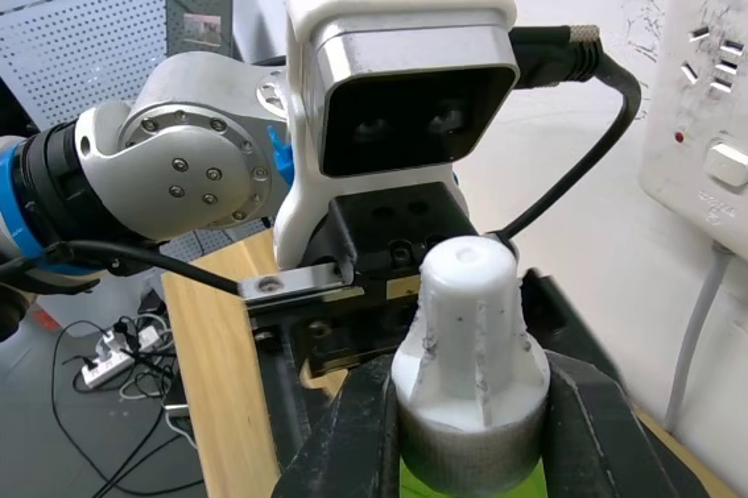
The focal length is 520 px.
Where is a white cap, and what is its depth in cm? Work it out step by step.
Pixel: (470, 372)
Edge pixels: (392, 367), (548, 367)
Span in the image = 548 − 392 = 156 px
Physical span ≈ 2.5 cm
Depth = focal length × physical span ÷ span in the image = 520 × 2.5 ÷ 156 = 8.3 cm
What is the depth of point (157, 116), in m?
0.184
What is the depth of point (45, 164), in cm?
19.7
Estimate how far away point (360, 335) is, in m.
0.152
